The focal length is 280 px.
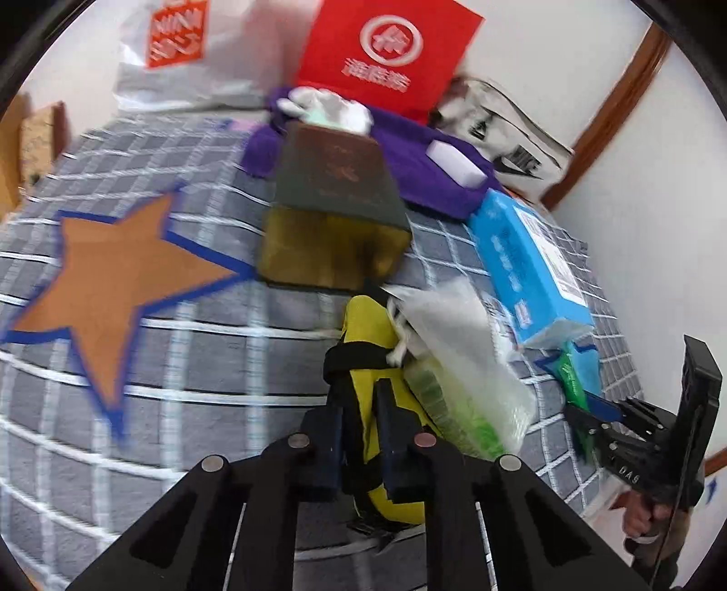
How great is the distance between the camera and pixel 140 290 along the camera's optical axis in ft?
0.419

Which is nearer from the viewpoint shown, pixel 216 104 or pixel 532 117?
pixel 216 104

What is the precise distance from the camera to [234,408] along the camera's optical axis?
120 mm

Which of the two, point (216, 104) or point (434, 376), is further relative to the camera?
point (216, 104)

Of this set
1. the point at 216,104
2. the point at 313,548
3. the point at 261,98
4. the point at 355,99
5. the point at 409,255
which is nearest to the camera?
the point at 313,548

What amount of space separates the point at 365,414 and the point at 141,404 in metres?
0.109

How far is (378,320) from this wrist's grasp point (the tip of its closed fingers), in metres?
0.034

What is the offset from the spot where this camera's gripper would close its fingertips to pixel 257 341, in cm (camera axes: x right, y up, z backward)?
(-5.4, 2.1, -1.2)

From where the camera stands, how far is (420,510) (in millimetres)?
93

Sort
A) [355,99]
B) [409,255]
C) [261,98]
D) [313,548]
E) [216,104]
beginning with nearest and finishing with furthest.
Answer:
[313,548], [409,255], [216,104], [261,98], [355,99]

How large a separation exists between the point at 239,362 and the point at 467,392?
0.381 feet

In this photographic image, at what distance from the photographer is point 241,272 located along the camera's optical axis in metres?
0.159

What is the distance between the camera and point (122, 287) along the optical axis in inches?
4.85

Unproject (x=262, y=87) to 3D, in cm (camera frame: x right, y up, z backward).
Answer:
(-13.3, 31.3, -27.1)

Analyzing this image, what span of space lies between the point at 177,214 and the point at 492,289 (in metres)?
0.278

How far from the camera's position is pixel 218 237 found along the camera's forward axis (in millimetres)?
163

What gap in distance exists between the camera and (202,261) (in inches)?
5.99

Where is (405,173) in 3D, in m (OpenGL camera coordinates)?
(0.043, 0.132, -0.234)

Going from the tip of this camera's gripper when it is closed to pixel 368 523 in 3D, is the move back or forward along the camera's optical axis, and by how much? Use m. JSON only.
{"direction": "back", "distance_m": 0.020}

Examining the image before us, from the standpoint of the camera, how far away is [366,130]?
29.6 centimetres

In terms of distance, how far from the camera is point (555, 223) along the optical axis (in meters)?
0.523

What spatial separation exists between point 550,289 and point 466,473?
0.627 ft

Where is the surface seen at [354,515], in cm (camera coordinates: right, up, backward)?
(-0.2, -9.8, -11.1)

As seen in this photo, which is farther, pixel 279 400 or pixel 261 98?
pixel 261 98

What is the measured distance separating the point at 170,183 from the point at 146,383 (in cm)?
17.0

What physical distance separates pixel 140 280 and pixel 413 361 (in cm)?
16.4

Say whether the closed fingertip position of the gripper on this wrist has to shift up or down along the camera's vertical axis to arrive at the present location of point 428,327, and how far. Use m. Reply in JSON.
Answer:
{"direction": "up", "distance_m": 0.029}
